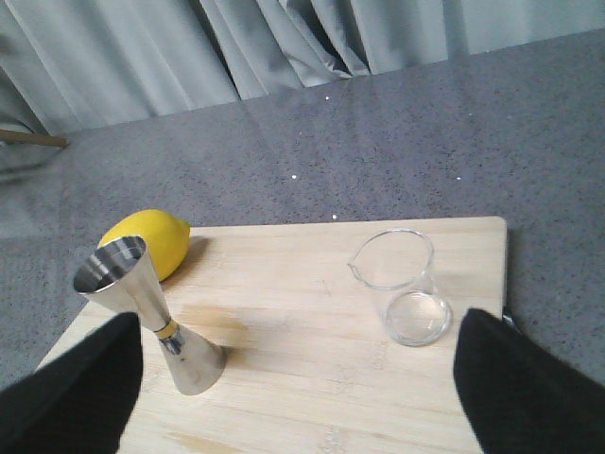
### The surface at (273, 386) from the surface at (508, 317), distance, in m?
0.157

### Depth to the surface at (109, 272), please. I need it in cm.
29.0

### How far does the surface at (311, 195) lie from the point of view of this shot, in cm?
49.3

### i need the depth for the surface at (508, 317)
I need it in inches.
11.5

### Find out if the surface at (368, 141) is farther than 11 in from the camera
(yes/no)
Yes.

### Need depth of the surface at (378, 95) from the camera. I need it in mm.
614

